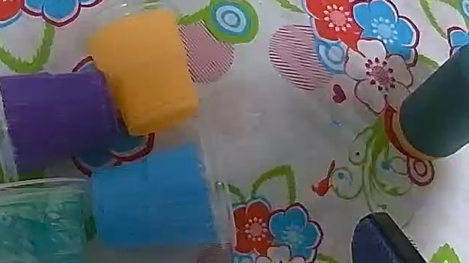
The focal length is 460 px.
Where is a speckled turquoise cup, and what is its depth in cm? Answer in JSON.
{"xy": [36, 246], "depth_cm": 23.8}
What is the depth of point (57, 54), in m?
0.36
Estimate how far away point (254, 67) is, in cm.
36.8
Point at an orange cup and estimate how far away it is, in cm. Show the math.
Location: (145, 71)
Edge pixels: (108, 85), (187, 59)
Span in the image = sqrt((187 - 108)^2 + (85 - 59)^2) = 83 px
Physical span ≈ 5.6 cm
Distance from the camera = focal length * physical span / span in the image = 460 * 5.6 / 83 = 31.0 cm
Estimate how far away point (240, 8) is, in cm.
39.5
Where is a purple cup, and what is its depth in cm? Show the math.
Location: (55, 112)
Edge pixels: (6, 126), (114, 106)
Span in the image = sqrt((114 - 6)^2 + (126 - 106)^2) = 110 px
Physical span ≈ 7.0 cm
Distance from the camera = focal length * physical span / span in the image = 460 * 7.0 / 110 = 29.3 cm
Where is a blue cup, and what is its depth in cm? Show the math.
Location: (156, 194)
Edge pixels: (92, 213), (208, 191)
Span in the image = sqrt((208 - 92)^2 + (213 - 191)^2) = 118 px
Physical span ≈ 6.9 cm
Distance from the camera = focal length * physical span / span in the image = 460 * 6.9 / 118 = 26.9 cm
